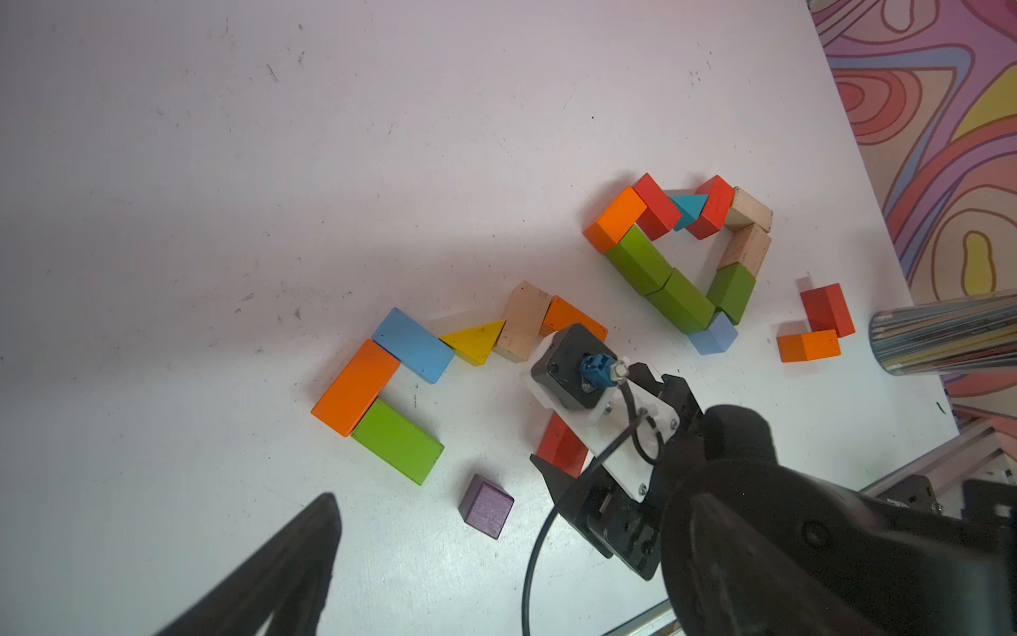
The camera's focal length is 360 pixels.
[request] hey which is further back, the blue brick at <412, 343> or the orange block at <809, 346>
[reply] orange block
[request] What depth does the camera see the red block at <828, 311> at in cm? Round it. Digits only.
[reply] 43
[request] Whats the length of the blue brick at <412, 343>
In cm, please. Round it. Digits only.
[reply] 6
